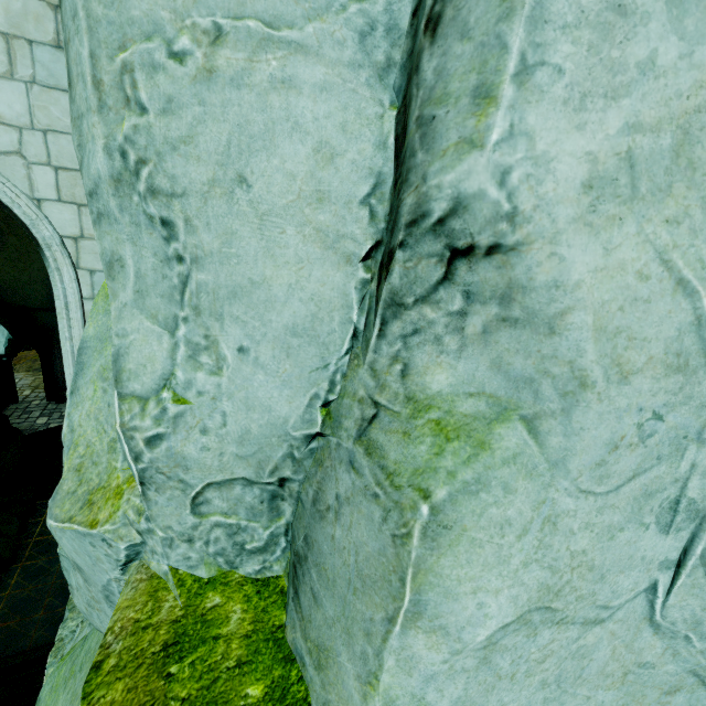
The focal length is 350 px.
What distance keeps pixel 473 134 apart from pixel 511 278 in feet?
0.98

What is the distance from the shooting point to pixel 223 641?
3.45ft

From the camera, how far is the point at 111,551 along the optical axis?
1222 mm

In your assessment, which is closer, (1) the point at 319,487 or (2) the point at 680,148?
(2) the point at 680,148

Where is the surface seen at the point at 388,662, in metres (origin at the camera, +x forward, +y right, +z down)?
(0.82, 0.08, 0.71)

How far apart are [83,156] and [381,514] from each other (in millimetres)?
1255

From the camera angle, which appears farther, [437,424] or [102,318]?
[102,318]

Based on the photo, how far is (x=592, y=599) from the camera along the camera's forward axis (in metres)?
0.89

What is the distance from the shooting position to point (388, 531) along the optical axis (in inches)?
33.0

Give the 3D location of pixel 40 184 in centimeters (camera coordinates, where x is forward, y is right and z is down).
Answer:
(432, -383, -206)

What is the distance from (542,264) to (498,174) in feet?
0.67

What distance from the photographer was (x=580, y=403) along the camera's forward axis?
2.55 ft

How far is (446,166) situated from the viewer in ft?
2.39

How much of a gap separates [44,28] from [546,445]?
631 centimetres

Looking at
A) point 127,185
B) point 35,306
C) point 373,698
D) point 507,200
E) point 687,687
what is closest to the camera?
point 507,200

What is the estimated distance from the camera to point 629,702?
102 cm

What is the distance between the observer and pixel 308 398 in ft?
3.45

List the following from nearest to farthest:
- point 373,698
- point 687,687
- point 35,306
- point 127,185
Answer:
1. point 373,698
2. point 127,185
3. point 687,687
4. point 35,306

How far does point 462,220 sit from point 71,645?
17.9 feet

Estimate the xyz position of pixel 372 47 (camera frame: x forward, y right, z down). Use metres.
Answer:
(0.90, 0.05, -0.78)

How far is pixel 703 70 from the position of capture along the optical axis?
70 cm

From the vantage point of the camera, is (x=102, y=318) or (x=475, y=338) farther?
(x=102, y=318)

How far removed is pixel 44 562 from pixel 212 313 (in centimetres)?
1975
